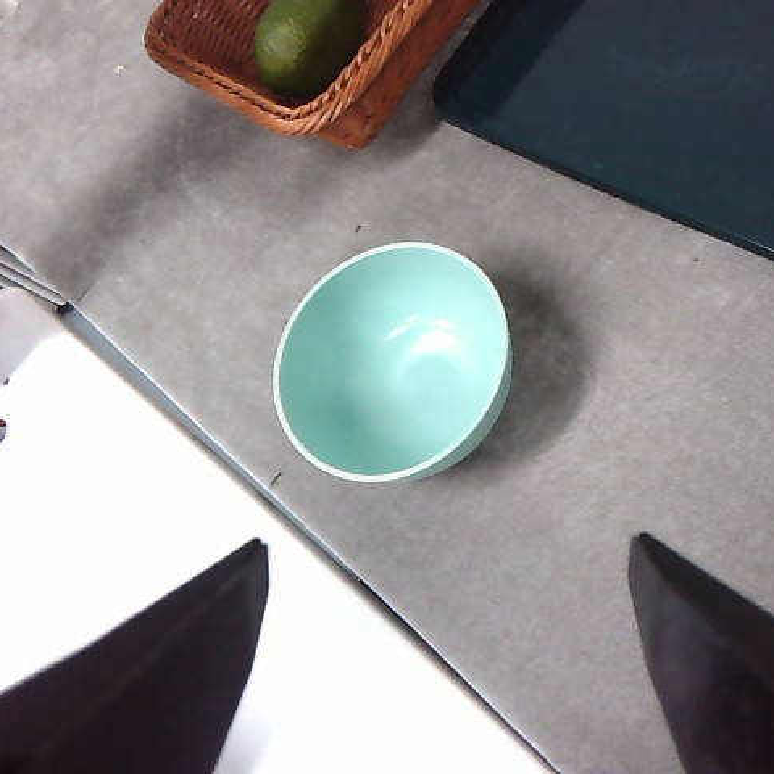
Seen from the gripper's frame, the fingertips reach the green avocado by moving 8.4 centimeters left, 10.7 centimeters up and 38.1 centimeters forward.
